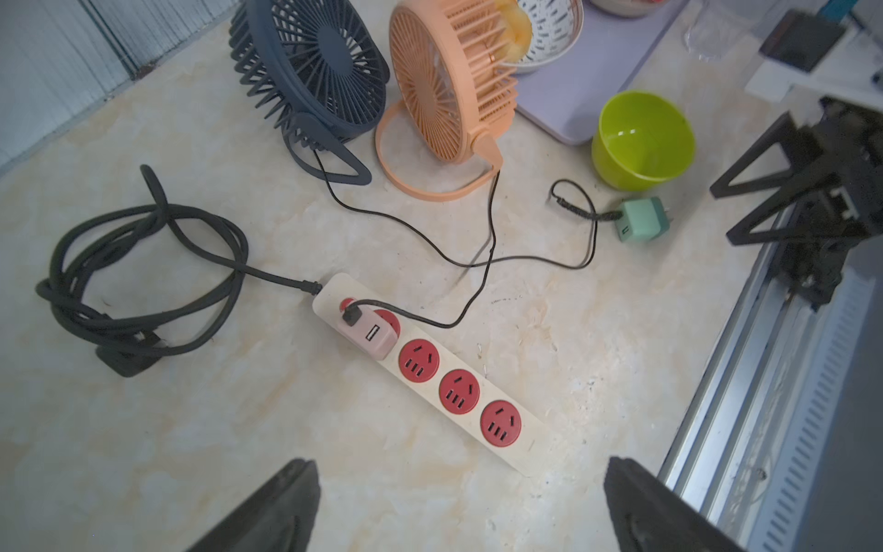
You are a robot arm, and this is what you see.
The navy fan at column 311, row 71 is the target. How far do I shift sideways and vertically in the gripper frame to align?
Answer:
It's 11.7 cm to the left and 12.5 cm up in the gripper's frame.
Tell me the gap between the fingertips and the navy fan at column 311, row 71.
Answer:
It's 29.9 cm.
